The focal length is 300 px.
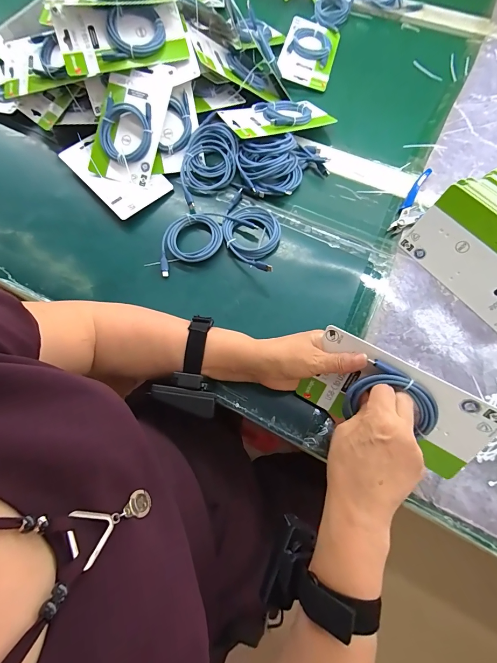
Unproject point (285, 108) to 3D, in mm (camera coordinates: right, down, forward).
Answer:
(64, -391, 519)

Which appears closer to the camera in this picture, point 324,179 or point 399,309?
point 399,309

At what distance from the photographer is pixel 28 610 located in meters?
0.149

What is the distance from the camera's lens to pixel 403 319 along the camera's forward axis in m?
0.408

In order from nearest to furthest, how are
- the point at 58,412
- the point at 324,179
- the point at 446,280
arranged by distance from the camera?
the point at 58,412 < the point at 446,280 < the point at 324,179

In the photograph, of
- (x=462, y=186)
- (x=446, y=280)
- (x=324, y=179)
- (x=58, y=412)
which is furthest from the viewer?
(x=324, y=179)

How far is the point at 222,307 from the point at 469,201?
329 millimetres

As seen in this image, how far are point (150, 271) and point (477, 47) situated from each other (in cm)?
77.0

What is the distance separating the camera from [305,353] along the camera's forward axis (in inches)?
12.71

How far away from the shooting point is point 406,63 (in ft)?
1.916

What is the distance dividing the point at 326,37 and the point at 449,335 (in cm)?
61.9

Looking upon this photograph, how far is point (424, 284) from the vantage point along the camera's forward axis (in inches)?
16.67

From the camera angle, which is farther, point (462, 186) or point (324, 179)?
point (324, 179)

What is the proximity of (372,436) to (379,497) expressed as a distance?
4.6 centimetres

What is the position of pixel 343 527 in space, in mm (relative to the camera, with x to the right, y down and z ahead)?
(75, 154, 246)

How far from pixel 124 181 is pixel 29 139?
0.247 m

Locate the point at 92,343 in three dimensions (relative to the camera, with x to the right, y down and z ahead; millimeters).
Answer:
(-171, 12, 328)

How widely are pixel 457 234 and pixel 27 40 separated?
27.89 inches

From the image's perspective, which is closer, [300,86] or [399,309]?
[399,309]

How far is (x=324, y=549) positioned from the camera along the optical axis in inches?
9.84

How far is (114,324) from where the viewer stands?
1.127 feet

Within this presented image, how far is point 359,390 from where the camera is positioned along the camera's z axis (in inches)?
12.27

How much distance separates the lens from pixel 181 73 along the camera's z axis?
0.451m
